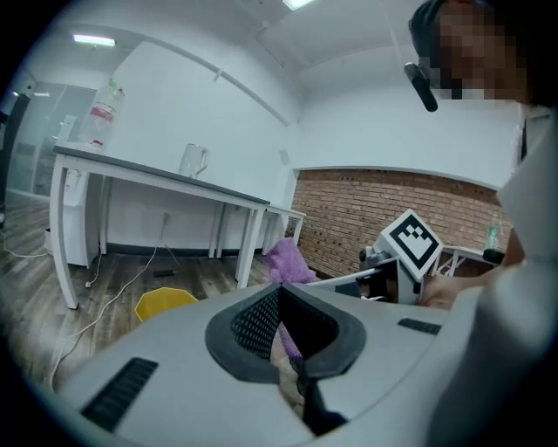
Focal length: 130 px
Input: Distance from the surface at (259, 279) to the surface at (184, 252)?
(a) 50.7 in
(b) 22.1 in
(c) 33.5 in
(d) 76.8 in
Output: c
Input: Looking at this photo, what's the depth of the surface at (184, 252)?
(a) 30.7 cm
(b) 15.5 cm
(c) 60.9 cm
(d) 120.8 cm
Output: d
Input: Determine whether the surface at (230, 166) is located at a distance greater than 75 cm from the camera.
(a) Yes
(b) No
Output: a
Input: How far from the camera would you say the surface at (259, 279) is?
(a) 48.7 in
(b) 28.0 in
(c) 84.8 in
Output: a
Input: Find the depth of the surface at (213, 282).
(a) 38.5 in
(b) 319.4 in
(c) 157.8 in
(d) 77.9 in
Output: a
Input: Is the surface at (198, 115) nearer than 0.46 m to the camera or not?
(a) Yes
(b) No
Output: b
